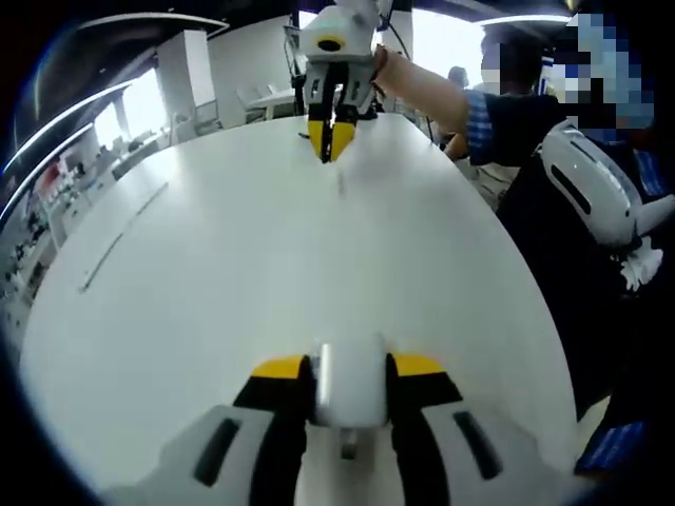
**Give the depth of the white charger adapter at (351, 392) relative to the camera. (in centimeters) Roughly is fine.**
8 cm

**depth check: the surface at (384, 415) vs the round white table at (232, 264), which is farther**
the round white table at (232, 264)

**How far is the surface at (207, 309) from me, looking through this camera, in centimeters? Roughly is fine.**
15 cm

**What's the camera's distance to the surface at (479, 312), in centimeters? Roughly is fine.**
14 cm

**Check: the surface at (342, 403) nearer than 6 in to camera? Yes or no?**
yes

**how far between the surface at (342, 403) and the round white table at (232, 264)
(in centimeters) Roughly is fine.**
16 cm

